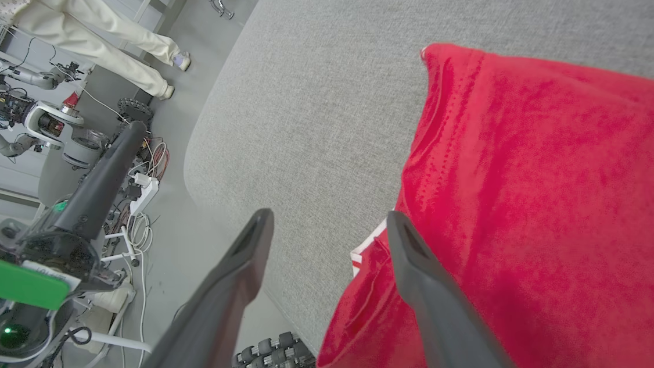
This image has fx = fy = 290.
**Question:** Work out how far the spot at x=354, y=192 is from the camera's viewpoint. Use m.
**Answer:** 0.197

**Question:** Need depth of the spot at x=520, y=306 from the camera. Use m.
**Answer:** 0.116

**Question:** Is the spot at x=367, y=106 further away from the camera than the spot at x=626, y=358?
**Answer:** Yes.

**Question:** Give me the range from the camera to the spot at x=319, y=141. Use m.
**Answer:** 0.231

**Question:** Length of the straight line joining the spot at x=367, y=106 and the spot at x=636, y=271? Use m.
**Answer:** 0.162

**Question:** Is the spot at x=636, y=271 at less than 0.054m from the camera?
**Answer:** No.

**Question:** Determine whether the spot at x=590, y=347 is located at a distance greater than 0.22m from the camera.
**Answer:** No.

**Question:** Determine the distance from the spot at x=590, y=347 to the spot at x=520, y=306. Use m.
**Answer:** 0.026

